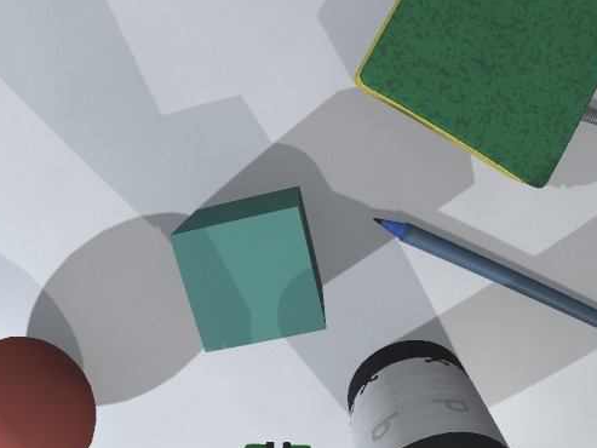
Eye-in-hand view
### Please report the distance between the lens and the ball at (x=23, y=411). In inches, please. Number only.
5.8

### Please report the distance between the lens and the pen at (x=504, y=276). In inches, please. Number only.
7.0

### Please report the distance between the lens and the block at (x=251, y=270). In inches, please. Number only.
5.8

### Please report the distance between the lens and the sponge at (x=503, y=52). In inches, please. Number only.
5.6

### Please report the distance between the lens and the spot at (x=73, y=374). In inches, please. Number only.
6.7

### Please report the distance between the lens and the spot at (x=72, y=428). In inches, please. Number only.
6.2

